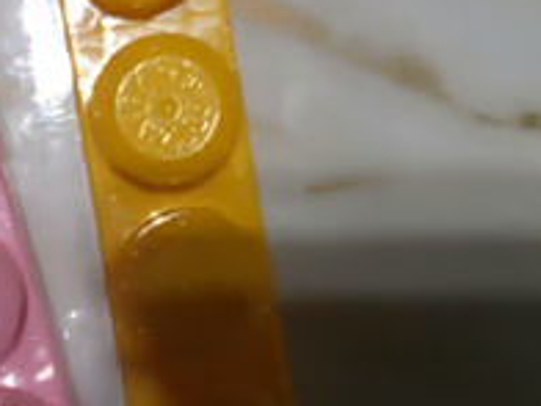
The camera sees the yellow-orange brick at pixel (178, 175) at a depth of 0.218 metres.
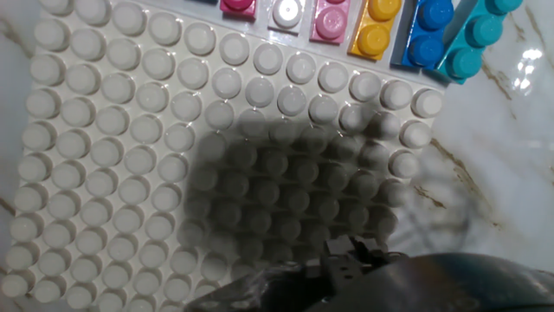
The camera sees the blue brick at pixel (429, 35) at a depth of 0.353 metres.
